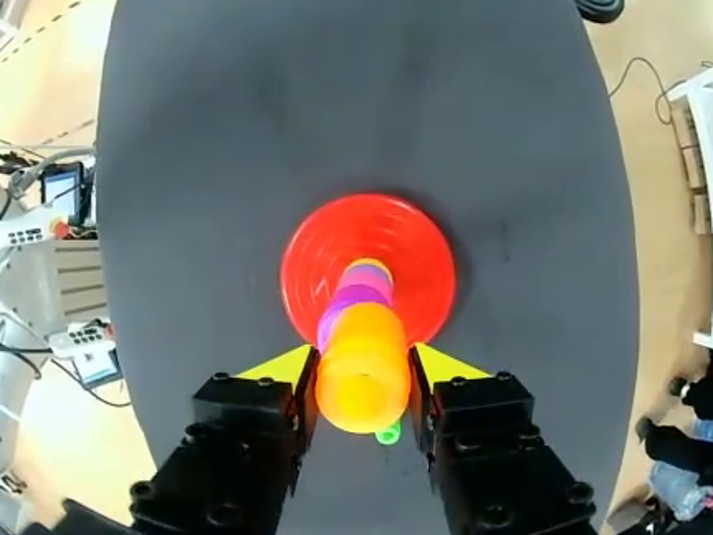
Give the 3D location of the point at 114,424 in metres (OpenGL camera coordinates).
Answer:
(-1.183, -0.815, -1.292)

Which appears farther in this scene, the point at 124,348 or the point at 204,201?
the point at 124,348

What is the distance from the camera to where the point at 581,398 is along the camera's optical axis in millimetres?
341

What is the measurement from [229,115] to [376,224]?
209 millimetres

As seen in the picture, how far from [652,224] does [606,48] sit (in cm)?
73.3

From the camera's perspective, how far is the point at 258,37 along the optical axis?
0.34 m

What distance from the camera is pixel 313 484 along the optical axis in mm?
379

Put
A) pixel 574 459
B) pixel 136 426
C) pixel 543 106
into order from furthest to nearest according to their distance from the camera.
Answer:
pixel 136 426 > pixel 574 459 > pixel 543 106

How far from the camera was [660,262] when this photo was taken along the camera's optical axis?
98.7 centimetres

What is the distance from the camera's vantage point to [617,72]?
930mm

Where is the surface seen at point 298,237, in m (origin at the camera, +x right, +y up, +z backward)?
(-0.056, 0.028, -0.332)

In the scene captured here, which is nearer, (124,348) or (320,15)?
(320,15)

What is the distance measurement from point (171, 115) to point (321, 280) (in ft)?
0.90

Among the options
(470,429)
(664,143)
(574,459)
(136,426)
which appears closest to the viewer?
(470,429)

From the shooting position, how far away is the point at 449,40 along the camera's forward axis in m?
0.32

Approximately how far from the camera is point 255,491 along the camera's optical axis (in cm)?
7.9

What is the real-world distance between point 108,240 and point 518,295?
1.649ft

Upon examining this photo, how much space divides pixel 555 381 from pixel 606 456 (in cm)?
18.2

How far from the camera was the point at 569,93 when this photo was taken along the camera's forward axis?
30.8 cm

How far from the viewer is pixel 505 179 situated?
32.8cm

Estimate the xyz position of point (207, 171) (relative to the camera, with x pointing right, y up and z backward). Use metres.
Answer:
(-0.168, 0.103, -0.357)

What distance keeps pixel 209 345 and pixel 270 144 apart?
236 mm

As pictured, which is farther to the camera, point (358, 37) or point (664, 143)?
point (664, 143)
